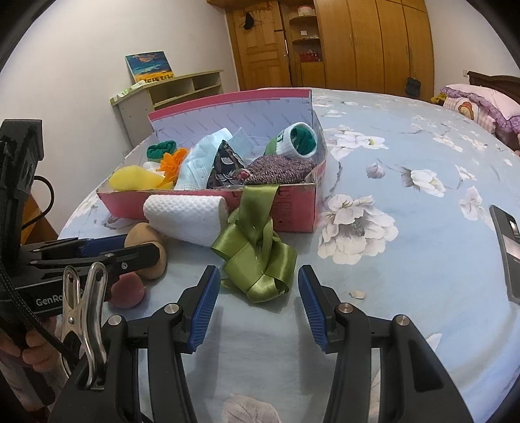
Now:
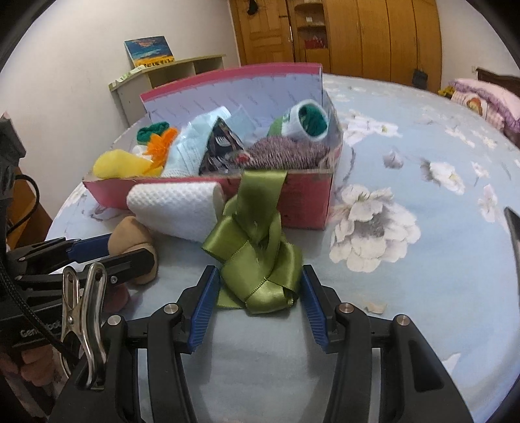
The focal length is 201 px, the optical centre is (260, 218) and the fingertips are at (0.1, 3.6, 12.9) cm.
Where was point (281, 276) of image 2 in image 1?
[274, 270]
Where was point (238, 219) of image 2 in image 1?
[239, 224]
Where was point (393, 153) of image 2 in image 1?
[376, 164]
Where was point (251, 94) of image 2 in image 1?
[249, 116]
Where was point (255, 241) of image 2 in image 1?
[254, 242]
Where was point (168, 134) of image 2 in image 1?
[178, 153]
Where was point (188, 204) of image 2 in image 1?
[198, 212]
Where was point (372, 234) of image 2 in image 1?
[354, 234]
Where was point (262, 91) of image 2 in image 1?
[259, 113]
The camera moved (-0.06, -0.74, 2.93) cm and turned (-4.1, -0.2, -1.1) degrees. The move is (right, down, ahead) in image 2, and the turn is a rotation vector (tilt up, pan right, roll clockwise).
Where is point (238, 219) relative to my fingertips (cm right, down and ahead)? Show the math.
Same point in image 1: (239, 224)
Lens distortion: small
Corrected for the turn = (239, 224) rotated by (4.1, 0.2, 1.1) degrees = (240, 209)
Shift in y = 209 - 219 = -10 px
Pixels from centre = 209 - 218 = -9 px
Depth = (focal length * move down - pixels from centre * move ahead) / shift = (201 * (-0.74) - (-9) * 2.93) / (-10) = (-148.74 - (-26.37)) / (-10) = -122.37 / (-10) = 12.2 cm
Right of the camera = (x - centre x) * depth / focal length = (238 - 260) * 12.2 / 201 = -1.3 cm
Down from the camera = (y - centre y) * depth / focal length = (219 - 218) * 12.2 / 201 = 0.1 cm
Offset = (right, down, depth) - fingertips = (-1.3, 0.1, 12.2) - (0.1, 3.6, 12.9) = (-1.4, -3.5, -0.7) cm
Between the fingers? no
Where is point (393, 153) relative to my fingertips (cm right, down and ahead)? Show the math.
Same point in image 1: (376, 164)
Lens distortion: too large to triangulate
Depth ≈ 18.2 cm
Right of the camera ≈ 15.1 cm
Down from the camera ≈ -7.4 cm
Offset = (right, down, depth) - fingertips = (15.1, -7.4, 18.2) - (0.1, 3.6, 12.9) = (15.0, -11.0, 5.3) cm
Between the fingers? no
